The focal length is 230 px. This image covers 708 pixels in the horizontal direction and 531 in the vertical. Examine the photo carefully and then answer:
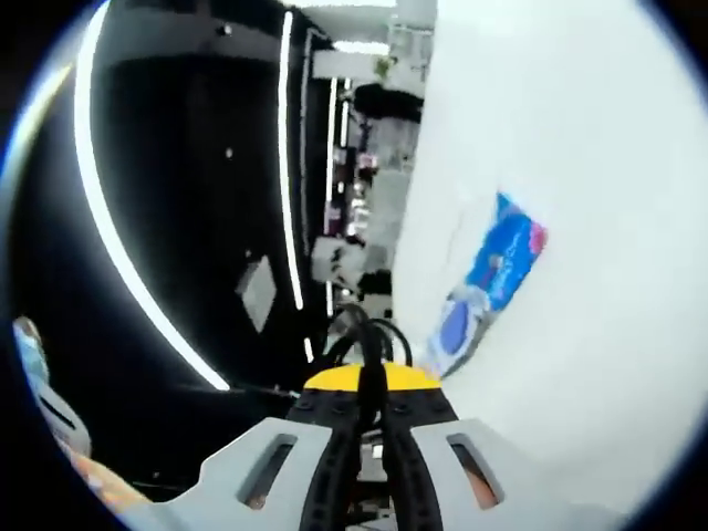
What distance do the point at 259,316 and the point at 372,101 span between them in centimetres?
339.6

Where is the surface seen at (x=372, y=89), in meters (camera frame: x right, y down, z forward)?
(0.074, -1.945, 2.150)

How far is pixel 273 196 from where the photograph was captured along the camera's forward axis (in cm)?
363.8

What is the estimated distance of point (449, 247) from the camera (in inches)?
18.36

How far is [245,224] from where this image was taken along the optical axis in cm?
302.5

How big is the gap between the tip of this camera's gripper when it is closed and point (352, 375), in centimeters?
4.1

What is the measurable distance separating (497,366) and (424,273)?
43.0 cm

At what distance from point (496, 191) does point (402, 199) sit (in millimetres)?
891

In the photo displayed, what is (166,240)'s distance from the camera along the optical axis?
1.715 metres

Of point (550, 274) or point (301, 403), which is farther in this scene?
point (550, 274)

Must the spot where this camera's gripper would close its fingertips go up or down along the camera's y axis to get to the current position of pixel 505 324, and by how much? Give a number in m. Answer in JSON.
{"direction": "down", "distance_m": 0.023}

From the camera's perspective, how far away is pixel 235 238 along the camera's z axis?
2851 millimetres

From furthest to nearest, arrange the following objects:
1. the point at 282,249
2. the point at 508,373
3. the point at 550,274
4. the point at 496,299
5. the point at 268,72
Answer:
the point at 282,249
the point at 268,72
the point at 496,299
the point at 508,373
the point at 550,274

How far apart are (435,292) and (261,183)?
3501 mm

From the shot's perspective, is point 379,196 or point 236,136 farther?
point 236,136

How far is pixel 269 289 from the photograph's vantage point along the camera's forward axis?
355.1 cm

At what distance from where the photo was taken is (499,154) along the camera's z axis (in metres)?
0.272

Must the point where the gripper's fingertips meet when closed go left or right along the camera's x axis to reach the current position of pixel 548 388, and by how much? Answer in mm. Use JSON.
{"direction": "right", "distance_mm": 153}

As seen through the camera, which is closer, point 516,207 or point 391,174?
point 516,207

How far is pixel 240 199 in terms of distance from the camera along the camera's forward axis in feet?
9.308

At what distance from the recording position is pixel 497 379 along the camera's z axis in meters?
0.223

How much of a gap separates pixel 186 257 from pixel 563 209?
9.363 feet

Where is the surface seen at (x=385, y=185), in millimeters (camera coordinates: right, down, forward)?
(100, -378, 1141)

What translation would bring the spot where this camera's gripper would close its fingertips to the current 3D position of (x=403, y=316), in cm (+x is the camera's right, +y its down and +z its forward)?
(13.1, 16.1, 73.4)

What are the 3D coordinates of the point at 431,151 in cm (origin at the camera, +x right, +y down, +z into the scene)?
(20.5, -33.8, 65.2)

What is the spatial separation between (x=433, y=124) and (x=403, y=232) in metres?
0.538

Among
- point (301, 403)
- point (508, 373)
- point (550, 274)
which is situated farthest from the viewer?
point (508, 373)
